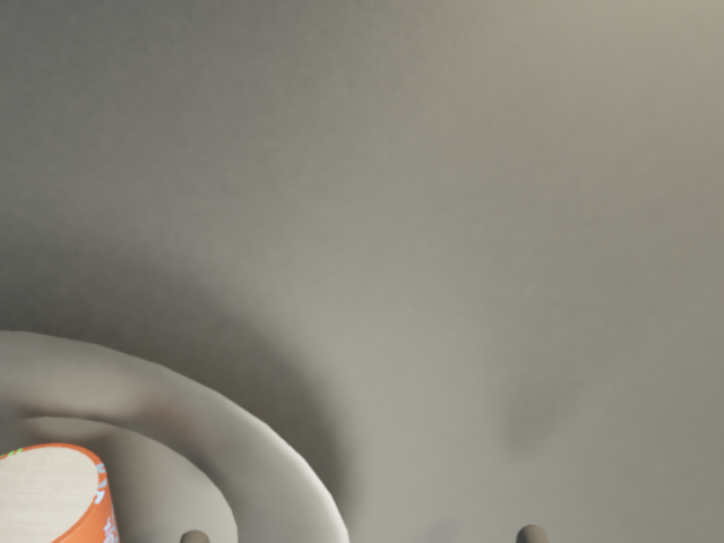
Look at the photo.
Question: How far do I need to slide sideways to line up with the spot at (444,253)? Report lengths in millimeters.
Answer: right by 17mm

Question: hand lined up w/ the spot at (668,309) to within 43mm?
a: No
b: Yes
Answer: a

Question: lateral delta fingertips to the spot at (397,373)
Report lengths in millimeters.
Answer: right by 8mm

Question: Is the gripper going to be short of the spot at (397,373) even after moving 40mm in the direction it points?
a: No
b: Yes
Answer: a

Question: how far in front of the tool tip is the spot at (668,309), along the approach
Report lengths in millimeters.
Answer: 19mm

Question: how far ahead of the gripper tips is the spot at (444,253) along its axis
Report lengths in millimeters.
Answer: 20mm

